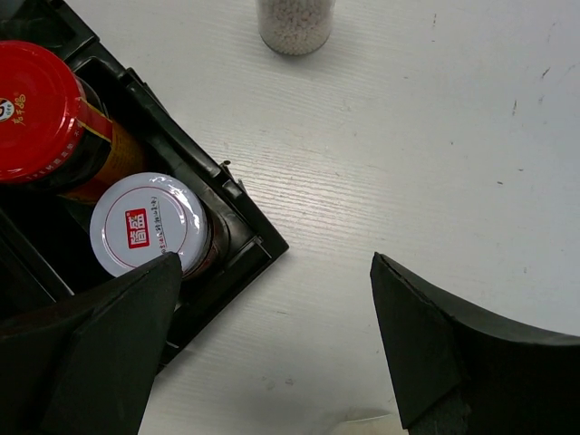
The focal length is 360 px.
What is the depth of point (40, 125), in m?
0.155
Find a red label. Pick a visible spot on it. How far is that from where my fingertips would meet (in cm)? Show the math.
Where the fingertips would meet: pixel (275, 262), depth ≈ 14.9 cm
Red label: pixel (136, 217), depth ≈ 18.9 cm
Forward = object depth − fingertip depth = 18.9 − 14.9 = 4.0 cm
Right of the fingertips ≈ -7.6 cm
Down from the fingertips ≈ -1.9 cm
Distance = √(forward² + right² + down²) = √(4.0² + (-7.6)² + (-1.9)²) = 8.8 cm
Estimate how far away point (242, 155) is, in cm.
29.5
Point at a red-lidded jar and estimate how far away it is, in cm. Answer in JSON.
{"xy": [63, 147], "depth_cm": 15.6}
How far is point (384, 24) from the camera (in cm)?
31.2
